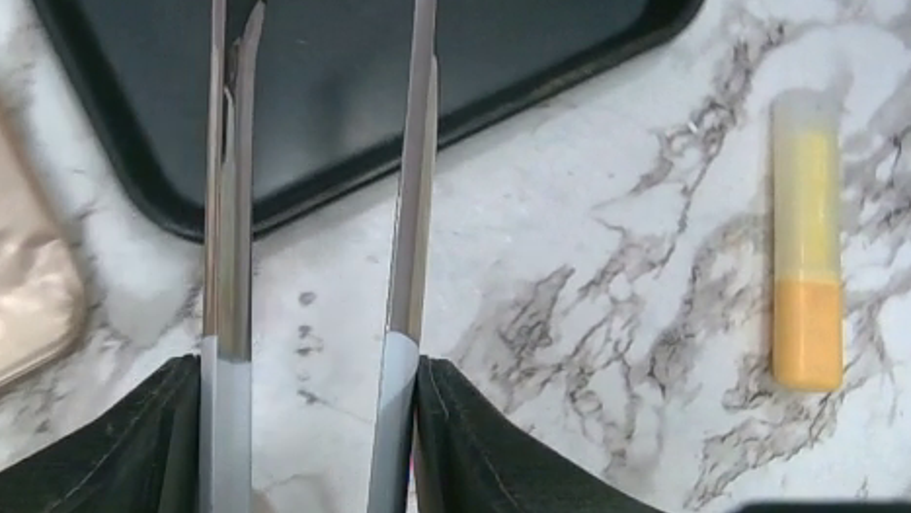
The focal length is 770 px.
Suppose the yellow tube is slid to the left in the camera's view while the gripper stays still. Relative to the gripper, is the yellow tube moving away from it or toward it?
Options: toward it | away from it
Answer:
toward it
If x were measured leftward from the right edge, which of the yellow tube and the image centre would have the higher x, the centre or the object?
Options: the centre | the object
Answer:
the centre
